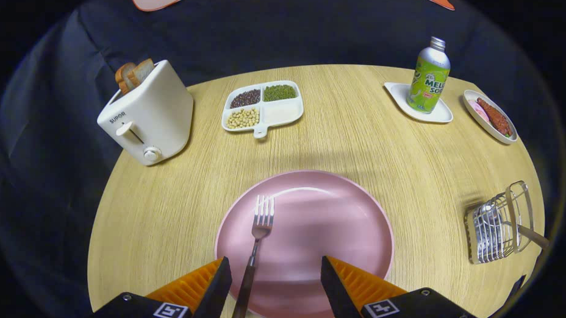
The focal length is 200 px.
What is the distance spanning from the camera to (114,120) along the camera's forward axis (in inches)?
9.28

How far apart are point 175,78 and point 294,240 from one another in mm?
436

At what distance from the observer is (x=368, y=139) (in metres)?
0.314

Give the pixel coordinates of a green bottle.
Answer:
[429, 75]

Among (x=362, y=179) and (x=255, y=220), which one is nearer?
(x=255, y=220)

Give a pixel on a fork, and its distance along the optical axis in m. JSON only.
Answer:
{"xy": [252, 258], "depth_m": 0.198}

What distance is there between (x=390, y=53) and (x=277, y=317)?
79.6 centimetres

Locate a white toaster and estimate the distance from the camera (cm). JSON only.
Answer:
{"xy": [147, 115], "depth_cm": 26.6}

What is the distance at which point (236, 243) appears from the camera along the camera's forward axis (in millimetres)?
219

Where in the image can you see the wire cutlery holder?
[498, 225]

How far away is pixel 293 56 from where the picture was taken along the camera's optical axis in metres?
0.586

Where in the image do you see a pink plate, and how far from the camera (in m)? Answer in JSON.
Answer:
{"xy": [330, 222], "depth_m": 0.227}

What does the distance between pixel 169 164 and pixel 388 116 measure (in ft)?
1.451

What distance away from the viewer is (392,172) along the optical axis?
265 millimetres

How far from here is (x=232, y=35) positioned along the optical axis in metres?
0.521

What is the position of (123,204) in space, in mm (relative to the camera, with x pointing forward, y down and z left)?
(303, 96, 326)

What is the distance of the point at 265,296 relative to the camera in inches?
6.77

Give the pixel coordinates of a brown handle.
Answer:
(535, 237)

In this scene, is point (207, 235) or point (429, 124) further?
point (429, 124)

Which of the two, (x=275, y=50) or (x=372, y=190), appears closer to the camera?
(x=372, y=190)

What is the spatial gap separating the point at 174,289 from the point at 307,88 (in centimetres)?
48.0

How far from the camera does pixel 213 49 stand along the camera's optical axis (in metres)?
0.571

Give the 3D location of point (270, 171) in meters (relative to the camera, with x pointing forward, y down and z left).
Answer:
(0.303, 0.022, 0.019)
